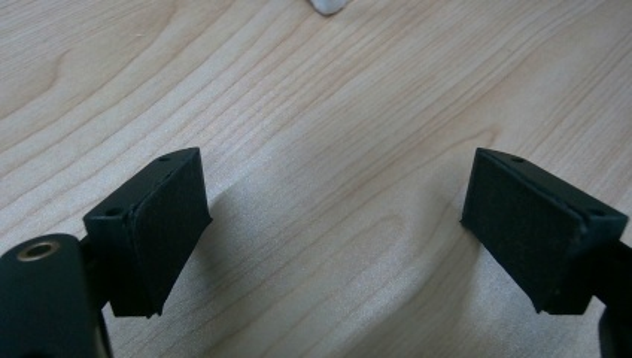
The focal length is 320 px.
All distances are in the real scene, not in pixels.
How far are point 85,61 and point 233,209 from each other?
0.302 feet

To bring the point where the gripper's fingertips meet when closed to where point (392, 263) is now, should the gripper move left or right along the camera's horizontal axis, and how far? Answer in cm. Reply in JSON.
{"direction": "right", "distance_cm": 1.9}

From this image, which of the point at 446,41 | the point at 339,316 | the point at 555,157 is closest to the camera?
the point at 339,316

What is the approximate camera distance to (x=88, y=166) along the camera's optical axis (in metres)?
0.113

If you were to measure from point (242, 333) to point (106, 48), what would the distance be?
0.127 m

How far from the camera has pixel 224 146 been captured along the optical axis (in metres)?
0.117

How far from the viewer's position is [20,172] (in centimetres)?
11.3

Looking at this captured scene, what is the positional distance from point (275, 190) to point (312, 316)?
42 mm

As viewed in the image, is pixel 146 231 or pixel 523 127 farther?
pixel 523 127

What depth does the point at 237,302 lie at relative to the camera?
9.6 centimetres

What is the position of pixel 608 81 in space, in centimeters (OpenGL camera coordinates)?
(11.7, 3.9, -12.9)

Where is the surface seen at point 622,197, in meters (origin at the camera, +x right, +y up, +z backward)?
(0.104, -0.006, -0.109)

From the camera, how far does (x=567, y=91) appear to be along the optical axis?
126 millimetres

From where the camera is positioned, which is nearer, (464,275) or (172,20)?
(464,275)

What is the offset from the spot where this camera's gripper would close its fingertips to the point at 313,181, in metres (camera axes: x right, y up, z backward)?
(-0.006, -0.005, -0.004)

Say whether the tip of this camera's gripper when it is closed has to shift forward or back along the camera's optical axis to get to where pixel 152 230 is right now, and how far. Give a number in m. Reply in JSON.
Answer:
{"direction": "back", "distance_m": 0.043}

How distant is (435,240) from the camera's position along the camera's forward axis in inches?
4.07

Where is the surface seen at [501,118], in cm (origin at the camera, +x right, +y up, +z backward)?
(7.0, 2.3, -12.2)

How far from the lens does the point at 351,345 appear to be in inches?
3.60

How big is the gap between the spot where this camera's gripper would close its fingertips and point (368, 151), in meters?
0.017

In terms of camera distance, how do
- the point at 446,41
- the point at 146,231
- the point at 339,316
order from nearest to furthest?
the point at 146,231 < the point at 339,316 < the point at 446,41

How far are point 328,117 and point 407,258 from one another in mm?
58

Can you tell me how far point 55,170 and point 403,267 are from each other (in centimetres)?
12.3

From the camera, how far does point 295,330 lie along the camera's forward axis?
93 mm

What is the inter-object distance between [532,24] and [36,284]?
0.185 m

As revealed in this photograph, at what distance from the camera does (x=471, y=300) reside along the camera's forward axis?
96mm

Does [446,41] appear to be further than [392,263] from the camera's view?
Yes
